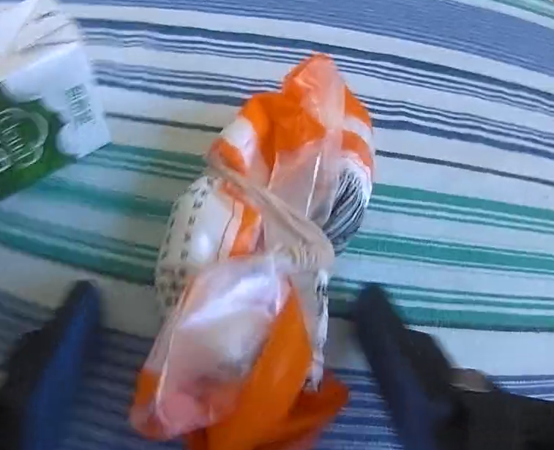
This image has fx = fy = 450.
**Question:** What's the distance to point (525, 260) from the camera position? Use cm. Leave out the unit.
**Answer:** 14.2

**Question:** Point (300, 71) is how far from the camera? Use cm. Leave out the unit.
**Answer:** 12.6

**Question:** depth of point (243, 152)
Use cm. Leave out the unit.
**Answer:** 11.4

